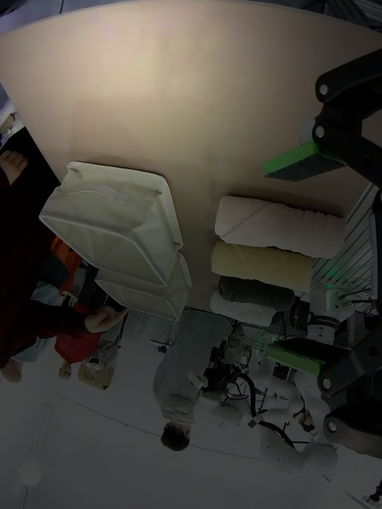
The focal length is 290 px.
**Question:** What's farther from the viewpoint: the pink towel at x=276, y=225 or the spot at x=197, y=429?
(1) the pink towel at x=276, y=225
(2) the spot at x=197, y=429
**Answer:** (2)

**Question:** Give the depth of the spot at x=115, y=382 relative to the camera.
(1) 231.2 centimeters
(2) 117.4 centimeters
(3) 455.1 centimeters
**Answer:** (3)

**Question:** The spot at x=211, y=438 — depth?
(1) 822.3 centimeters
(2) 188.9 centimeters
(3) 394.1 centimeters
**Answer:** (3)

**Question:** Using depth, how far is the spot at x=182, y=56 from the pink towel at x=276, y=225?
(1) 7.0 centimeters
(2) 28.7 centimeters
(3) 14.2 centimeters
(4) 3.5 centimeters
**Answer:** (2)

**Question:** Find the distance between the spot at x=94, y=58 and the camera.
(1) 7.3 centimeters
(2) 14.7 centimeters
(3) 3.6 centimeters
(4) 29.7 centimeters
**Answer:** (4)

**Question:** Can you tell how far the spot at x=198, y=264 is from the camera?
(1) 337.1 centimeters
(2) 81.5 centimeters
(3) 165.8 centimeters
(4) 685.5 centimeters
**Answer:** (2)

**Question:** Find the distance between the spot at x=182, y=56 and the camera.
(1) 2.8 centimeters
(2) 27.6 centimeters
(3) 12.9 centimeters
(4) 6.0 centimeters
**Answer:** (2)

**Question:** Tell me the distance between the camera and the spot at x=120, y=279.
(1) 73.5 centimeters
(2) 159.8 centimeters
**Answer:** (1)

